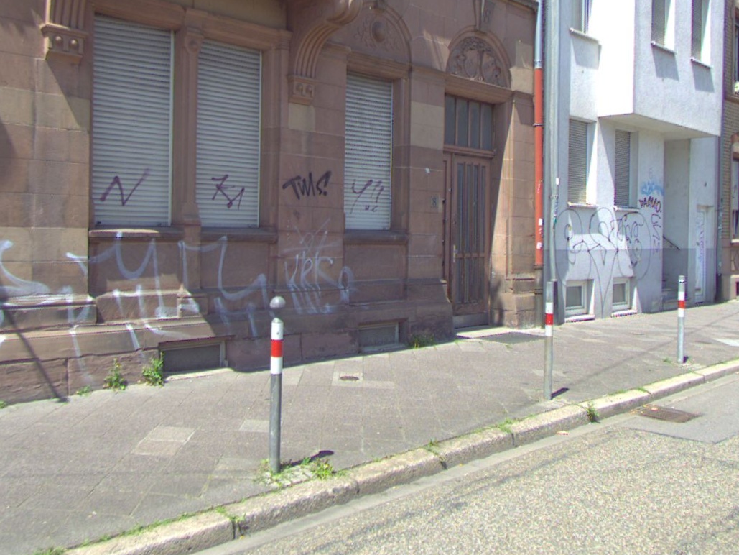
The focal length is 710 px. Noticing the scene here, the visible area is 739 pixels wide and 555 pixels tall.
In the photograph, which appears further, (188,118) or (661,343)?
(661,343)

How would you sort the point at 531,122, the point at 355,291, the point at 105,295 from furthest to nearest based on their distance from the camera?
the point at 531,122
the point at 355,291
the point at 105,295

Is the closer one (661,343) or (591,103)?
(661,343)

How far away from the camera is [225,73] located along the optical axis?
292 inches

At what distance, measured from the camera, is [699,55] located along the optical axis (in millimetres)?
14223

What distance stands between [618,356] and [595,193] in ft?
14.9

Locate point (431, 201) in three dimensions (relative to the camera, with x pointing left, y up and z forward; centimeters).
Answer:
(-80, 98, 956)

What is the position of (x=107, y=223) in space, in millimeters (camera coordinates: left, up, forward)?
(2466, 483, 6490)

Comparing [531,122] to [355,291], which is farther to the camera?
[531,122]

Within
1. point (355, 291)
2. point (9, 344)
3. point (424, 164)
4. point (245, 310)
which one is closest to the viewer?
point (9, 344)

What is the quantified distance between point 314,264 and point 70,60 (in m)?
3.40

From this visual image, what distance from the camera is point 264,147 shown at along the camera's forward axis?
7.72 meters

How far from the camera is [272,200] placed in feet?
25.3

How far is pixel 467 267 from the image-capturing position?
426 inches

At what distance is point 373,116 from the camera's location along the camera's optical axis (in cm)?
905

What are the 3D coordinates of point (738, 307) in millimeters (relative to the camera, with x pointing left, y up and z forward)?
(-7409, -551, 15301)

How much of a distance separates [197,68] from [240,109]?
774 mm

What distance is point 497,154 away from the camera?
1104cm

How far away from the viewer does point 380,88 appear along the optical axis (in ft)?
30.0

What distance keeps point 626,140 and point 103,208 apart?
34.3 feet

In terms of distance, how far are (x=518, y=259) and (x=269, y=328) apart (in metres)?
4.90

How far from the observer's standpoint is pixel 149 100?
22.3 feet

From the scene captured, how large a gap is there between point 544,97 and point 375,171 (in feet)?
12.6
